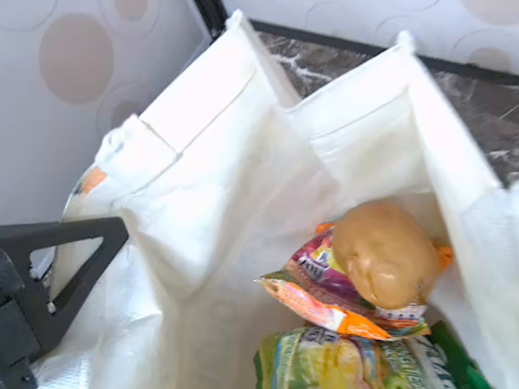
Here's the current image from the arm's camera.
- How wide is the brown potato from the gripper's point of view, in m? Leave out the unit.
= 0.059
